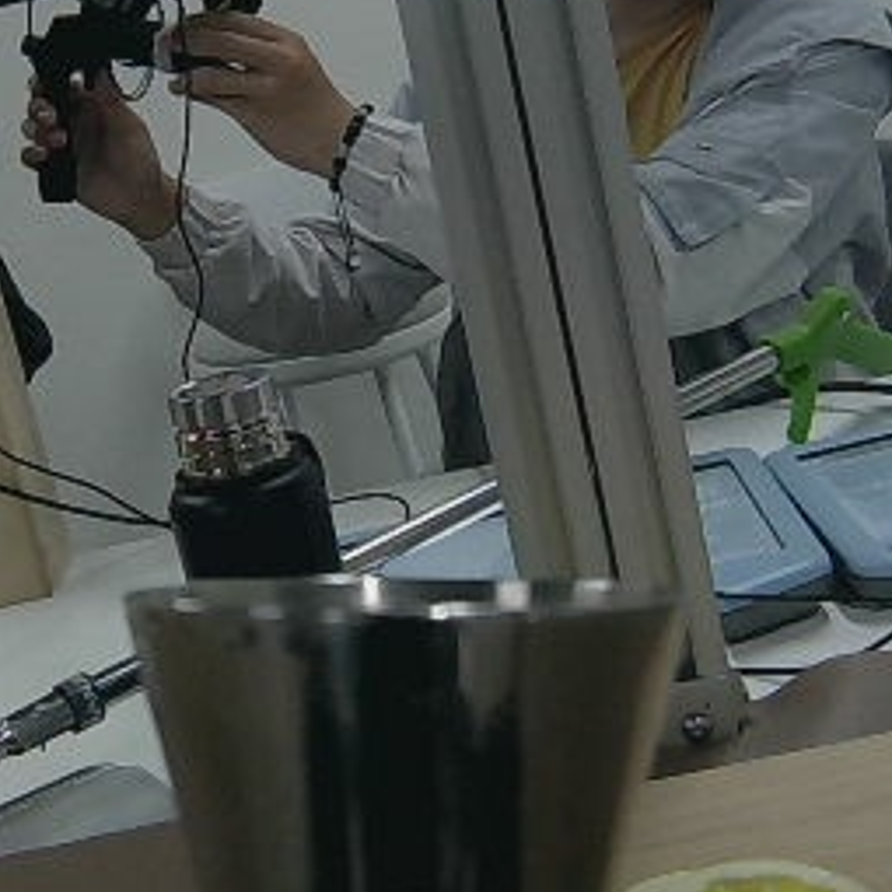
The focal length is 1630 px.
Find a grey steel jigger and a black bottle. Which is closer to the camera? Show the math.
Grey steel jigger: at (404, 760), depth ~ 11.8 cm
Black bottle: at (250, 505), depth ~ 69.3 cm
Comparison: 11.8 < 69.3
Closer: grey steel jigger
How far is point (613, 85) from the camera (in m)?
0.501
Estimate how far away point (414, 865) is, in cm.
11.8
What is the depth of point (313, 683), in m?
0.120
